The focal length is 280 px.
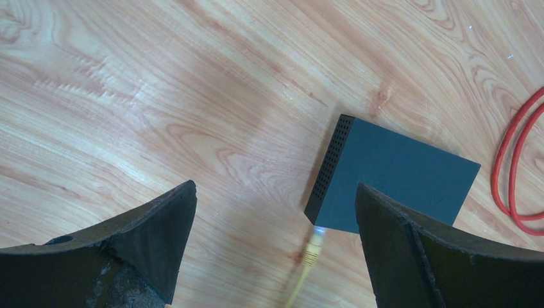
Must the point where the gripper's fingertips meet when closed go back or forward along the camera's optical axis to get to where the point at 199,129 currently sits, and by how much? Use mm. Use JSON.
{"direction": "forward", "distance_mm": 71}

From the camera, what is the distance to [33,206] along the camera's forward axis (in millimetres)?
201

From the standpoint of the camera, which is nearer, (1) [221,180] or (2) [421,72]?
(1) [221,180]

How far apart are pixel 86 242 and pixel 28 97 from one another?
17.6 centimetres

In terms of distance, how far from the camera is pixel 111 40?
0.620ft

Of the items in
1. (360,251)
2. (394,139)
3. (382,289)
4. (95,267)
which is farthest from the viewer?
(360,251)

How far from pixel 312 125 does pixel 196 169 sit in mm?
106

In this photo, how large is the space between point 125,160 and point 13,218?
0.288 feet

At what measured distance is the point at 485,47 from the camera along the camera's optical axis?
0.27 metres

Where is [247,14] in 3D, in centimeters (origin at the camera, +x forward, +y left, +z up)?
(20.8, 2.2, 10.7)

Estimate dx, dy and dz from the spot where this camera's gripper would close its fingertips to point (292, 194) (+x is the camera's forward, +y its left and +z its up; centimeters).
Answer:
(10.8, -1.6, -1.8)

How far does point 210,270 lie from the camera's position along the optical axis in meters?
0.25

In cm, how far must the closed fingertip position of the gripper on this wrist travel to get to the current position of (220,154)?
9.4

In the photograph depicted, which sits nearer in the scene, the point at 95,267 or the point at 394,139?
the point at 95,267

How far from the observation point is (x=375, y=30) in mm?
239

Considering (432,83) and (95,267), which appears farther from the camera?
(432,83)

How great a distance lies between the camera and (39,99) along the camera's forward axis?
0.610 feet

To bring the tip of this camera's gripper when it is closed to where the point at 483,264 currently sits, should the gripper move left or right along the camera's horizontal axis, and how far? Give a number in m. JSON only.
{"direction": "right", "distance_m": 0.045}

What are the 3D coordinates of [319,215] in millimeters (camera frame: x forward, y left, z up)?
(240, -37, -51)

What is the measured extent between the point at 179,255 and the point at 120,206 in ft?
0.41

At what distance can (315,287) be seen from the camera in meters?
0.29

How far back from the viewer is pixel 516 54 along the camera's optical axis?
0.29 meters

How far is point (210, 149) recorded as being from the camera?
0.742ft

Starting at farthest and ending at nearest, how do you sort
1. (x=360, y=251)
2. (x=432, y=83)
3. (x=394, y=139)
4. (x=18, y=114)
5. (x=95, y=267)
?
(x=360, y=251), (x=432, y=83), (x=394, y=139), (x=18, y=114), (x=95, y=267)

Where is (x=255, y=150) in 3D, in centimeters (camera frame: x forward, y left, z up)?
(23.7, 1.9, 0.5)

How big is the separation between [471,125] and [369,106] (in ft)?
0.43

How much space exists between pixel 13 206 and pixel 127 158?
0.08m
